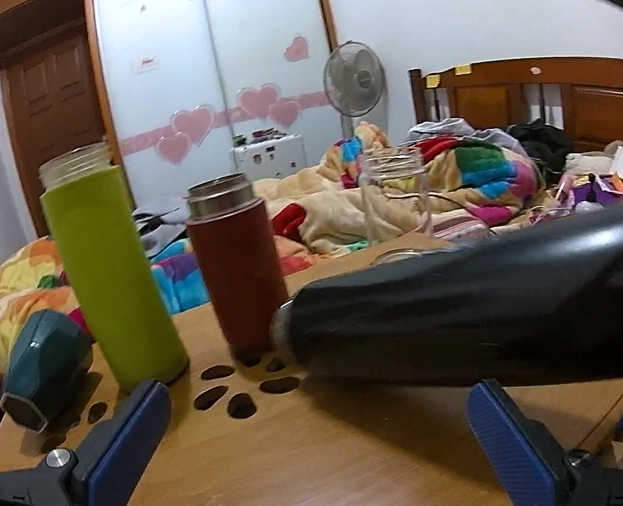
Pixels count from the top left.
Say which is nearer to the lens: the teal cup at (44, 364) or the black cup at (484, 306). The black cup
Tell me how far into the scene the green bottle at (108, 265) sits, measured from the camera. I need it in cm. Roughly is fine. 21 cm
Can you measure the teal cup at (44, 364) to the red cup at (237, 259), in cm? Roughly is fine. 18 cm
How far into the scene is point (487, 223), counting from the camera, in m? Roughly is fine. 0.74 m
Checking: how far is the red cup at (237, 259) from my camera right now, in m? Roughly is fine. 0.24 m
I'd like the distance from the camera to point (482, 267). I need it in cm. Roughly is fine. 13 cm
